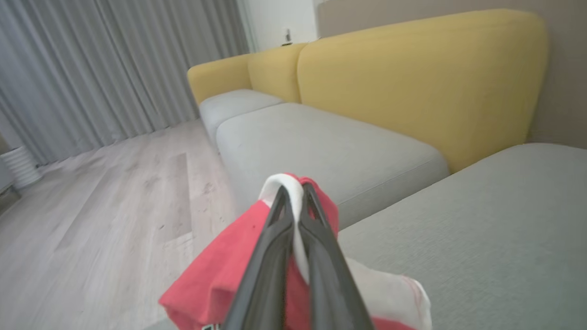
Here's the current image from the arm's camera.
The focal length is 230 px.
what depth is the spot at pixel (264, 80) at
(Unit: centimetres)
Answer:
Around 205.9 cm.
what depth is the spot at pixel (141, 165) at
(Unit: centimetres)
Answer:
Around 202.0 cm.
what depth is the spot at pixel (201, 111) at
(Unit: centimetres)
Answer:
Around 217.0 cm.
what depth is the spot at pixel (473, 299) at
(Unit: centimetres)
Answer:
Around 25.8 cm.
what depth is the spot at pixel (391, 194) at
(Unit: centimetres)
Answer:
Around 58.5 cm.
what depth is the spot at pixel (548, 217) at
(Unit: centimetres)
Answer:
Around 33.5 cm.
